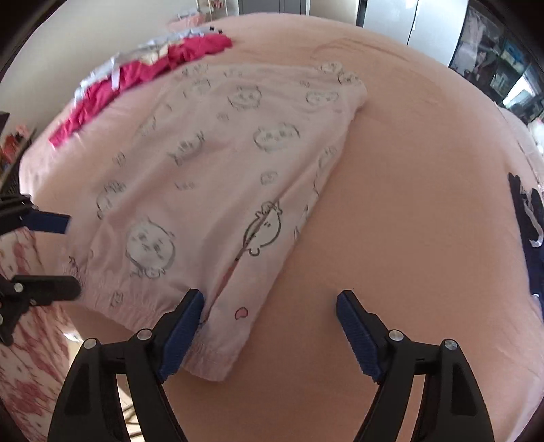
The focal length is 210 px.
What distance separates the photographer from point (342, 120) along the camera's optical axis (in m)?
0.17

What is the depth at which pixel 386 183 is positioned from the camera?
0.16m

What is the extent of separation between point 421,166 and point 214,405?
0.27 meters

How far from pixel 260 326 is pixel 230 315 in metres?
0.02

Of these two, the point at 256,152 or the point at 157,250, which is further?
the point at 256,152

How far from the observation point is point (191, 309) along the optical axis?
0.09 meters

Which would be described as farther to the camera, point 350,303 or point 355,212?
point 355,212

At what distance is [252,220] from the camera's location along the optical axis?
0.13m

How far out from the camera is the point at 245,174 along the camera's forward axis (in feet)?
0.47

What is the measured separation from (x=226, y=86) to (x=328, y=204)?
0.19 meters

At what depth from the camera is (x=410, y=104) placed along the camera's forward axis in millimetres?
221

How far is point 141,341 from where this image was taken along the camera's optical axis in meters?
0.06

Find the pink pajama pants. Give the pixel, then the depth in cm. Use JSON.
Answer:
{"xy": [237, 163], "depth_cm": 15.0}

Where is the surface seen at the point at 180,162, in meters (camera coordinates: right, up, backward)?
(-0.074, 0.060, -0.152)

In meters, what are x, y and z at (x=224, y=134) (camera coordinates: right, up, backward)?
(-0.042, 0.088, -0.165)

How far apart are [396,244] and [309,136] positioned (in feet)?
0.36

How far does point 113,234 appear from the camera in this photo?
127mm
